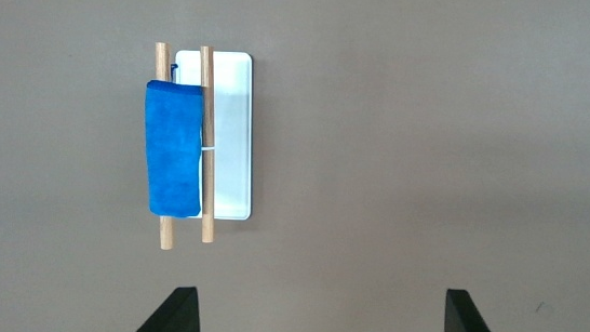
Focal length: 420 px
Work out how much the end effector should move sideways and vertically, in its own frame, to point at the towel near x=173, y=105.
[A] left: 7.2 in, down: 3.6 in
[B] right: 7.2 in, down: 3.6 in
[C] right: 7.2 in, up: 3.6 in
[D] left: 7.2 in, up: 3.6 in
D
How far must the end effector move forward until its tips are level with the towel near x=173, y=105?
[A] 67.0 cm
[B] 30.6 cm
B
